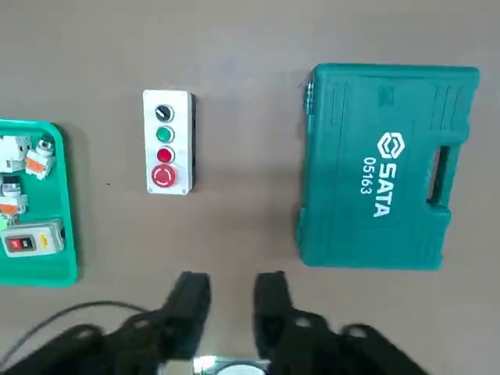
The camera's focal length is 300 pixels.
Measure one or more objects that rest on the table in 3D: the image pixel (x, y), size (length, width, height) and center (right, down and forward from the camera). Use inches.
1. green plastic tool case: [383, 143], [13.2, 10.2, 2.9], [8.7, -1.2, 20.7] in

